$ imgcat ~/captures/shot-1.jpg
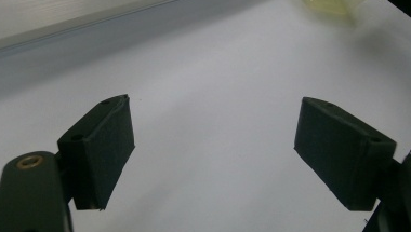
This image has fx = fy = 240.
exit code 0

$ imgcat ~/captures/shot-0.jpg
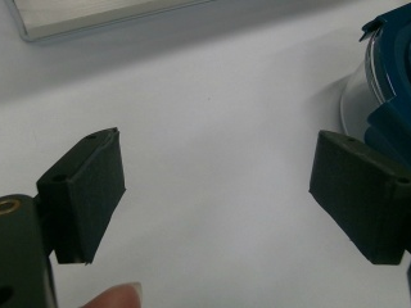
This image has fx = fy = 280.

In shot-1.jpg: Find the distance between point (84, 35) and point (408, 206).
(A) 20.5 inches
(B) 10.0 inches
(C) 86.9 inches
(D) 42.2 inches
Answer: B
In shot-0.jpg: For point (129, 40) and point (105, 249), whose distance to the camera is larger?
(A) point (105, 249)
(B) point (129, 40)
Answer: B
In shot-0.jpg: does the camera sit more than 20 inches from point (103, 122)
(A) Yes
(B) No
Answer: B
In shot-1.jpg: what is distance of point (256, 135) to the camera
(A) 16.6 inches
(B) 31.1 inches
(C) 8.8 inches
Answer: C
